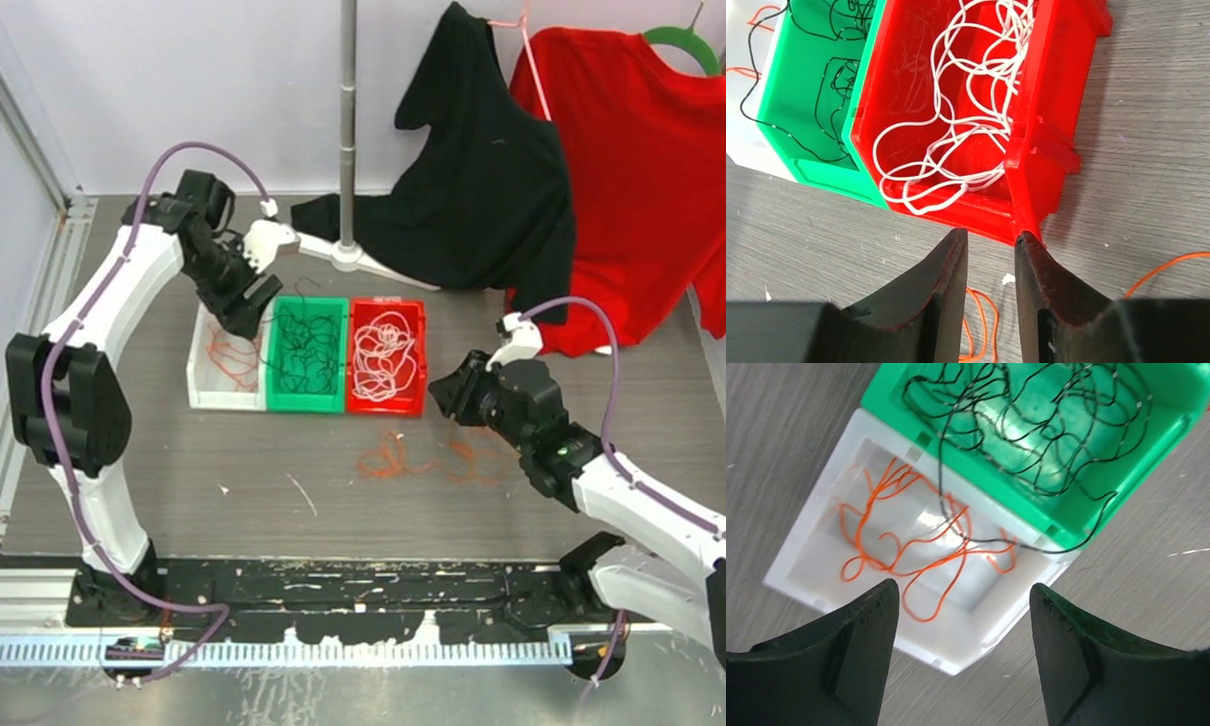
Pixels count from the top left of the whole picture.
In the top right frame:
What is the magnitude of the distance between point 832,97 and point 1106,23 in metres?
0.255

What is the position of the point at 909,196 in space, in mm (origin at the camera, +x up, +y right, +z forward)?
(-9, -35, 249)

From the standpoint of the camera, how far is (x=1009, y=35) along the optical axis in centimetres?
27.2

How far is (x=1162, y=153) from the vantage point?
21.6cm

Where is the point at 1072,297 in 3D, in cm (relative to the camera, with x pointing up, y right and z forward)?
(-2.4, 2.2, 8.0)

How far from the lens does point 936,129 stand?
0.289m

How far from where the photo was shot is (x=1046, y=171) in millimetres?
215

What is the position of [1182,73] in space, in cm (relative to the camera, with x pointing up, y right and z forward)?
(6.1, 12.1, 21.7)

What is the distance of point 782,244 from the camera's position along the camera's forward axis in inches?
16.39

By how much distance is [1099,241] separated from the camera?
0.228 metres

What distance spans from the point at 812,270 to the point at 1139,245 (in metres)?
0.294

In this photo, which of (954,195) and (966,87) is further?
(966,87)

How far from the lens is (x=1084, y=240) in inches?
9.17

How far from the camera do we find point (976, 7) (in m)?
0.294

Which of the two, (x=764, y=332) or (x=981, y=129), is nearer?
(x=764, y=332)

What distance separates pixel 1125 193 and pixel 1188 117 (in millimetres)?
53

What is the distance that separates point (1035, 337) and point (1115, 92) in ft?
0.666

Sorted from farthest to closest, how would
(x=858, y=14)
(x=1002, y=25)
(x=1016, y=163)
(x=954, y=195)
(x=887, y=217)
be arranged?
(x=858, y=14) > (x=887, y=217) > (x=1002, y=25) > (x=954, y=195) > (x=1016, y=163)

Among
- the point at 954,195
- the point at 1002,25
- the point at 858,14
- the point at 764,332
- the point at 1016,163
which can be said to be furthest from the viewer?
the point at 858,14

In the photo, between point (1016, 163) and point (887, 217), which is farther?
point (887, 217)

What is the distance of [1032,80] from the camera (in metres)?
0.185

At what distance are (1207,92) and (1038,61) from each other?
10.0cm

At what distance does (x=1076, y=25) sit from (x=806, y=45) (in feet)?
0.796
